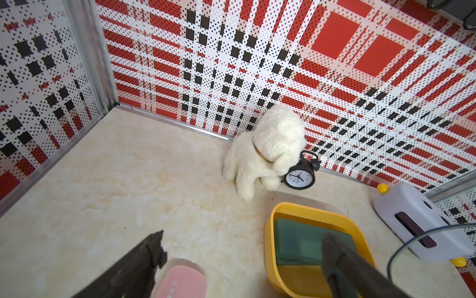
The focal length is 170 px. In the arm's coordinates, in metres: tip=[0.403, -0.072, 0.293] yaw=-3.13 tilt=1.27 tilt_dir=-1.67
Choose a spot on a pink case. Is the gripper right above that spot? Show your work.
Pink case: at (184, 283)
Spot straight below the gripper: (186, 296)
Gap right in the picture ≈ -0.008 m
Gap up in the picture ≈ 0.014 m
Picture right, in the arm's axes = (cos(yaw), sin(yaw)) = (cos(-3.13), sin(-3.13)) = (-1.000, -0.012)
Picture up, in the arm's axes = (-sin(yaw), cos(yaw)) = (0.012, -1.000)
Move = gap right × picture right + gap up × picture up = -0.008 × (-1.000, -0.012) + 0.014 × (0.012, -1.000) = (0.008, -0.014) m
Goal = tip + move = (0.403, -0.072) + (0.008, -0.014) = (0.411, -0.086) m
Length of the move = √(0.008² + (-0.014)²) = 0.016 m
Lined up (within 0.02 m)? 0.016 < 0.02, so yes
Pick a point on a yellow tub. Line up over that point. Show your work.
Yellow tub: at (300, 281)
Spot straight below the gripper: (186, 296)
Gap right in the picture ≈ 0.224 m
Gap up in the picture ≈ 0.026 m
Picture right, in the arm's axes = (cos(yaw), sin(yaw)) = (cos(-3.13), sin(-3.13)) = (-1.000, -0.012)
Picture up, in the arm's axes = (-sin(yaw), cos(yaw)) = (0.012, -1.000)
Move = gap right × picture right + gap up × picture up = 0.224 × (-1.000, -0.012) + 0.026 × (0.012, -1.000) = (-0.224, -0.029) m
Goal = tip + move = (0.403, -0.072) + (-0.224, -0.029) = (0.179, -0.101) m
Length of the move = √((-0.224)² + (-0.029)²) = 0.226 m
Lined up before moving (within 0.02 m)? 0.226 ≥ 0.02, so no
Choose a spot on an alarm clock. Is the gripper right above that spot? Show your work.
Alarm clock: at (300, 178)
Spot straight below the gripper: (186, 296)
Gap right in the picture ≈ 0.263 m
Gap up in the picture ≈ 0.249 m
Picture right, in the arm's axes = (cos(yaw), sin(yaw)) = (cos(-3.13), sin(-3.13)) = (-1.000, -0.012)
Picture up, in the arm's axes = (-sin(yaw), cos(yaw)) = (0.012, -1.000)
Move = gap right × picture right + gap up × picture up = 0.263 × (-1.000, -0.012) + 0.249 × (0.012, -1.000) = (-0.260, -0.252) m
Goal = tip + move = (0.403, -0.072) + (-0.260, -0.252) = (0.143, -0.324) m
Length of the move = √((-0.260)² + (-0.252)²) = 0.362 m
Lined up (within 0.02 m)? 0.362 ≥ 0.02, so no
